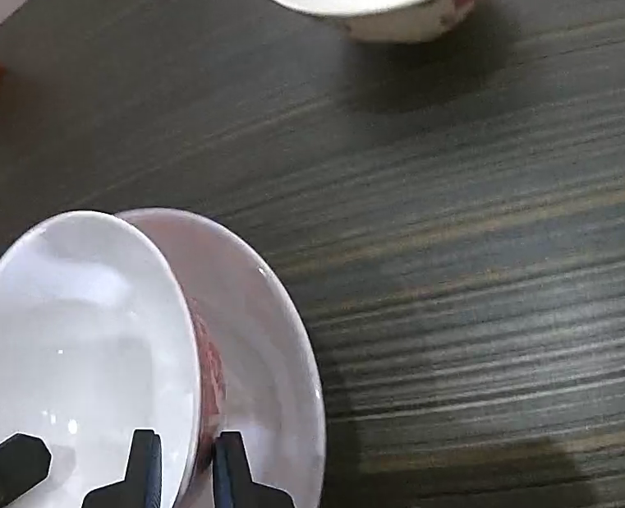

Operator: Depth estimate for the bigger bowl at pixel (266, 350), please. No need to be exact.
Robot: The range from the camera to the bigger bowl at pixel (266, 350) is 124 mm.
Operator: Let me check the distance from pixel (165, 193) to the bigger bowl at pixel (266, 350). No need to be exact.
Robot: The actual distance between pixel (165, 193) and the bigger bowl at pixel (266, 350) is close to 143 mm.
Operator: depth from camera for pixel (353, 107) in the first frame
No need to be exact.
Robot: The camera is separated from pixel (353, 107) in the first frame by 213 mm.
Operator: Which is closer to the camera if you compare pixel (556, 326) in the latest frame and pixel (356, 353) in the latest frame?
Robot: Measured from the camera, the closer of pixel (556, 326) in the latest frame and pixel (356, 353) in the latest frame is pixel (556, 326) in the latest frame.
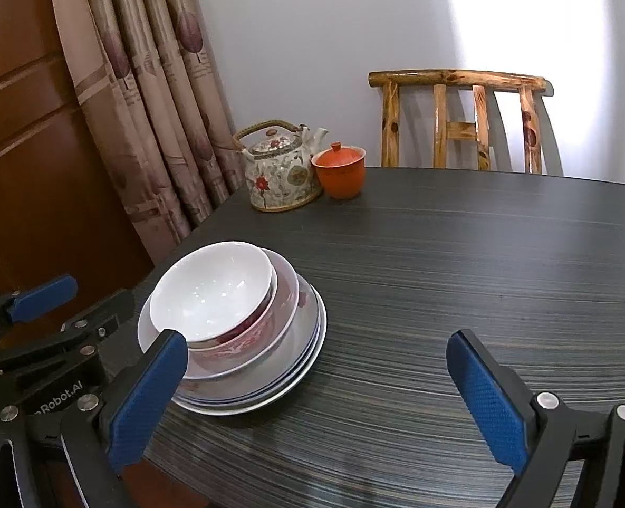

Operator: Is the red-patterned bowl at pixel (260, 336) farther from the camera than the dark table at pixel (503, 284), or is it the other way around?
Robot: For the red-patterned bowl at pixel (260, 336) versus the dark table at pixel (503, 284), the deeper object is the dark table.
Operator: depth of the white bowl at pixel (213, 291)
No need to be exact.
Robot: The distance from the camera to the white bowl at pixel (213, 291) is 270 mm.
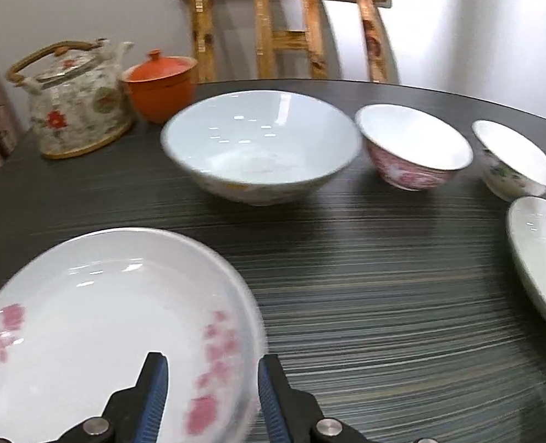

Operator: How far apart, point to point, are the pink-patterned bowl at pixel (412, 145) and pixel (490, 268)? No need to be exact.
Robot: Pixel (490, 268) lies at a distance from the pink-patterned bowl at pixel (412, 145) of about 142 mm.
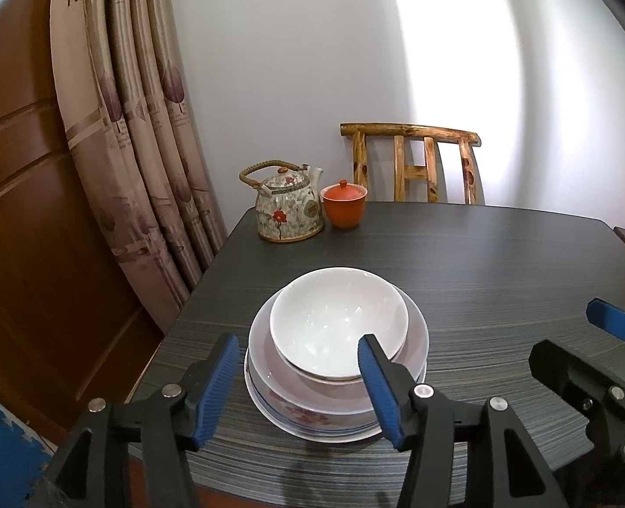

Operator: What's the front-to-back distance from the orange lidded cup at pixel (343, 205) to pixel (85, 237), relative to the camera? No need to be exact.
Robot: Pixel (85, 237) is farther from the camera than the orange lidded cup at pixel (343, 205) by 104 mm.
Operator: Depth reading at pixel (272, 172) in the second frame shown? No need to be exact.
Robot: The camera sees pixel (272, 172) in the second frame shown at a depth of 503 mm.
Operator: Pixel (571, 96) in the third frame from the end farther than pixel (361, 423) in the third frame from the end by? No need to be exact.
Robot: Taking pixel (361, 423) in the third frame from the end as the reference, pixel (571, 96) in the third frame from the end is farther away by 244 mm.
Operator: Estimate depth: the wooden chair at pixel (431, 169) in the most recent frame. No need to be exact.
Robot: The wooden chair at pixel (431, 169) in the most recent frame is at a depth of 661 mm.
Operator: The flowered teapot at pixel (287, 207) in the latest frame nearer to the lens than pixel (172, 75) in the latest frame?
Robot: yes
